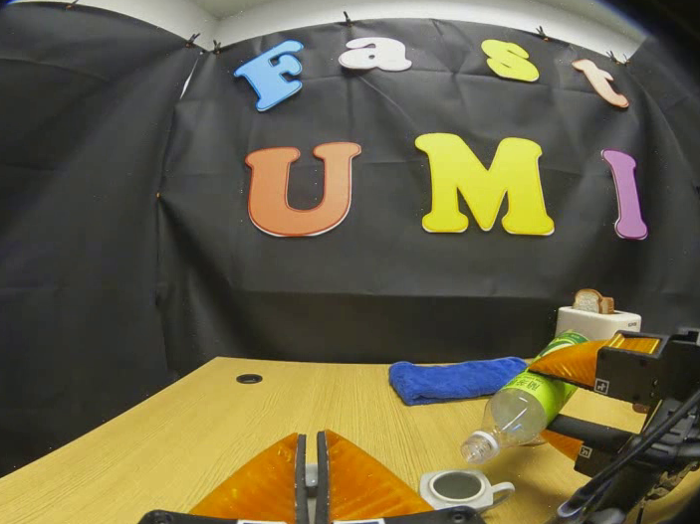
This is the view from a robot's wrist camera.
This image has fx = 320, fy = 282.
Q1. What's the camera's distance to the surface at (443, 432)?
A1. 37.9 cm

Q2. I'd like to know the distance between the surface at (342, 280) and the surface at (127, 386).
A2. 65.9 cm

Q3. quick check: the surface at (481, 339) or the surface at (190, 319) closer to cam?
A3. The surface at (481, 339)

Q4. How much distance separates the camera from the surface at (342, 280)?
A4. 75.6 cm

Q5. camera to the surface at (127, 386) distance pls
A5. 63.2 cm

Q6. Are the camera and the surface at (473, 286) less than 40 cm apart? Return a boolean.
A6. False

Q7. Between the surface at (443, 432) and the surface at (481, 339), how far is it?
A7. 37.7 cm

